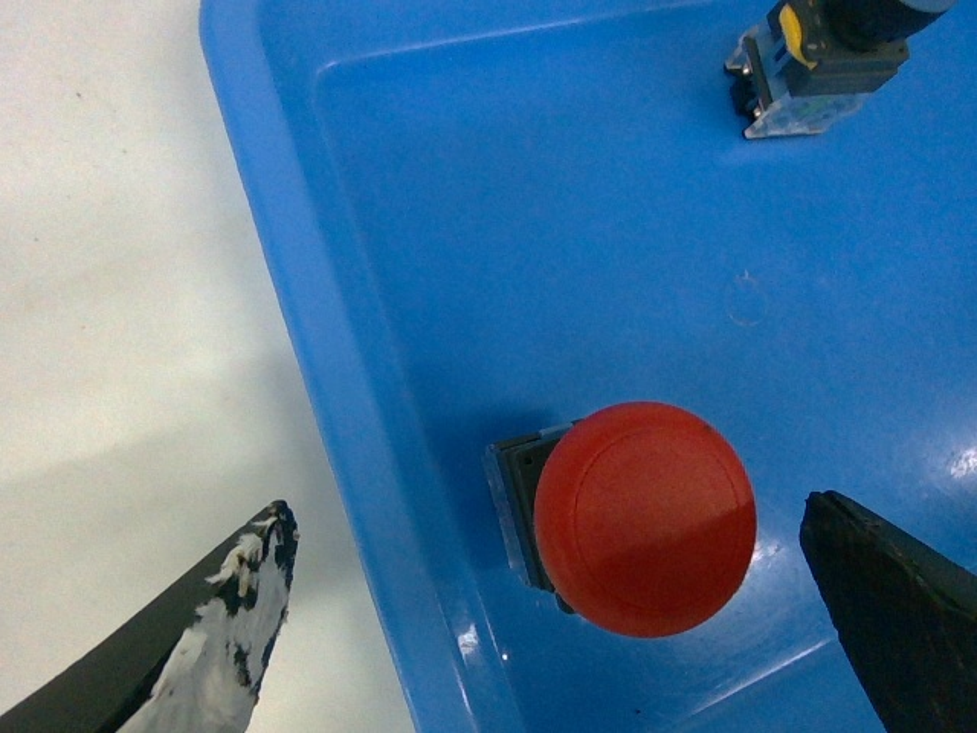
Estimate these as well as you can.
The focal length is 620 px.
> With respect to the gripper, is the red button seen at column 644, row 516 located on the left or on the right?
right
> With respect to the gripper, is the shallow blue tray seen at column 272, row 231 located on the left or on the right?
left
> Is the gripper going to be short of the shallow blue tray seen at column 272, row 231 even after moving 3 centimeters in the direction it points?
yep
